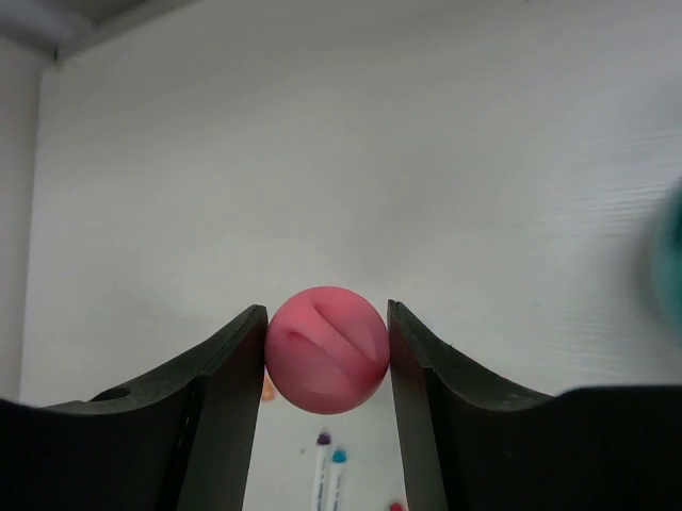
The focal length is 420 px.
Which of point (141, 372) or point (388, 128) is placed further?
point (141, 372)

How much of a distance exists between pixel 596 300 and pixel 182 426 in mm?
289

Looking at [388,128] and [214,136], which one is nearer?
[388,128]

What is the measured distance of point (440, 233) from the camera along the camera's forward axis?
0.34 meters

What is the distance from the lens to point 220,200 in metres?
0.45

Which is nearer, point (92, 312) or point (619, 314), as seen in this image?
point (619, 314)

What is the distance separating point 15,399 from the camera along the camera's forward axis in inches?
25.62

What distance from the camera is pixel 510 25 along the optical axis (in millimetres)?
318

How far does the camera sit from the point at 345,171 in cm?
38.1

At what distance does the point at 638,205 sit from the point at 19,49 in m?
0.86

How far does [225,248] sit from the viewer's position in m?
0.45

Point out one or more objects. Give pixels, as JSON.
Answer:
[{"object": "pink-capped marker", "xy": [396, 507]}]

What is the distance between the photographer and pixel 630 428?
31 mm

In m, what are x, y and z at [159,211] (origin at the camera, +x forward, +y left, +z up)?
(0.503, 0.220, 0.057)

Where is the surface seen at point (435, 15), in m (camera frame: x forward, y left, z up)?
(0.348, -0.077, 0.203)

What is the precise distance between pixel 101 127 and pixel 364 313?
58.8 centimetres

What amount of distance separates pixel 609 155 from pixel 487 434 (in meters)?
0.30

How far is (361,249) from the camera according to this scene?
368mm
